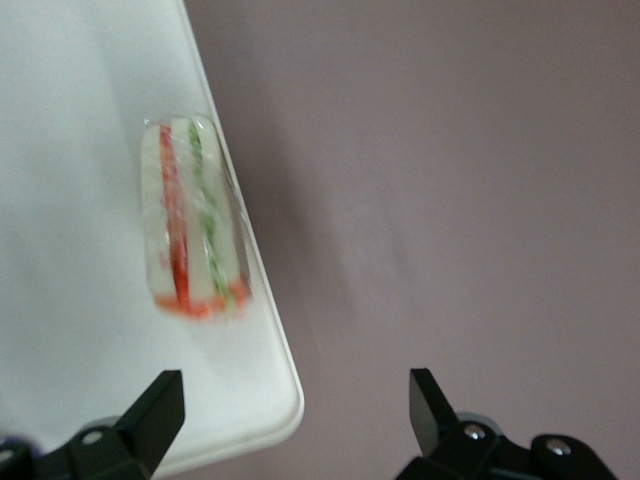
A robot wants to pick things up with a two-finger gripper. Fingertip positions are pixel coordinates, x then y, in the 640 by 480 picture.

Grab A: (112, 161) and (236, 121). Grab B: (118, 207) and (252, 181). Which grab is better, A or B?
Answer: B

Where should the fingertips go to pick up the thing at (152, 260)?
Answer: [[125, 260], [262, 220]]

